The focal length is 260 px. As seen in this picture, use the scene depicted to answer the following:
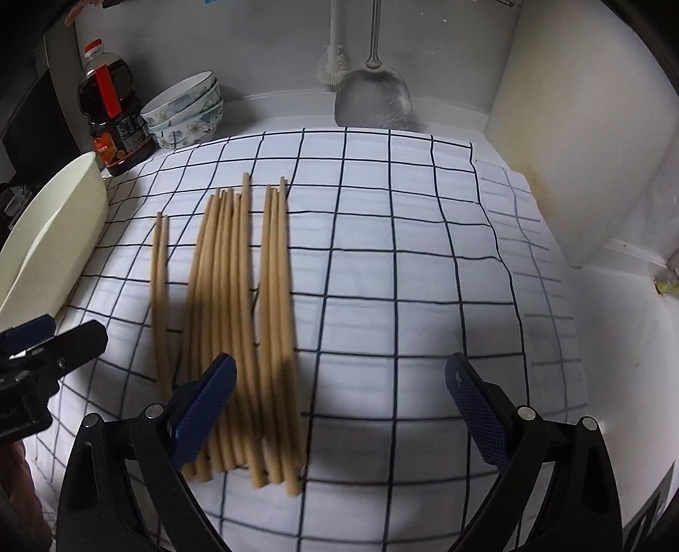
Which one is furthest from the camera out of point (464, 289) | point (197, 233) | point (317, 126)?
point (317, 126)

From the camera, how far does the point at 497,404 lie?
6.9 cm

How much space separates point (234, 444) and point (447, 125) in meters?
0.465

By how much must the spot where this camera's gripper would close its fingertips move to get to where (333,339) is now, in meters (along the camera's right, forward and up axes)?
(-0.006, 0.030, 0.006)

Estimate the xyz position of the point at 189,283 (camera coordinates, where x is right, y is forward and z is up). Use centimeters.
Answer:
(-11.4, 17.4, 0.4)

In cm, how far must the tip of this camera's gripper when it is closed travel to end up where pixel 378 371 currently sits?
3.2

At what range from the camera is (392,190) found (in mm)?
231

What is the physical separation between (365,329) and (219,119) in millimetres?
344

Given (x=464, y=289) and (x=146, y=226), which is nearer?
(x=464, y=289)

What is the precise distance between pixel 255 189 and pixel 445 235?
180 millimetres

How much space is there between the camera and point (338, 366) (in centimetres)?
15.1

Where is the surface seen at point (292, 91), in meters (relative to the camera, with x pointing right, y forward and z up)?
(-0.071, 0.304, 0.294)

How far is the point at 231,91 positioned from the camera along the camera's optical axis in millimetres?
294

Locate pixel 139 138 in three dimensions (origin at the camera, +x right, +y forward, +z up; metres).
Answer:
(-0.320, 0.270, 0.241)

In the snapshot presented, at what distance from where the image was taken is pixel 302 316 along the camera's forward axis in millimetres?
167

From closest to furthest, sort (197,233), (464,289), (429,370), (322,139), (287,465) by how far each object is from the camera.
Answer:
(287,465) → (429,370) → (464,289) → (197,233) → (322,139)

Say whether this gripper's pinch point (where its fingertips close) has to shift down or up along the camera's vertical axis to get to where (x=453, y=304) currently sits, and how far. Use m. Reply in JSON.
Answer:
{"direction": "up", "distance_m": 0.026}

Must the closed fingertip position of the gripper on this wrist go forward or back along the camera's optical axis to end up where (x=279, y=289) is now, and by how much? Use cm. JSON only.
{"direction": "forward", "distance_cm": 4.5}

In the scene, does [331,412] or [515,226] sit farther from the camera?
[515,226]

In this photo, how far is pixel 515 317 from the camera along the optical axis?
160 millimetres

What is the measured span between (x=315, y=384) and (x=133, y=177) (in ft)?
1.205

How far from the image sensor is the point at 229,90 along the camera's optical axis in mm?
292

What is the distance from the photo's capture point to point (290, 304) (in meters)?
0.171

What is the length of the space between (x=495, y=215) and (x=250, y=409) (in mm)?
263

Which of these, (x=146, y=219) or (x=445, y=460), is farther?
(x=146, y=219)

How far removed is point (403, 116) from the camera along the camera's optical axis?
0.256 metres

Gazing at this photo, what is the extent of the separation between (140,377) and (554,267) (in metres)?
0.363
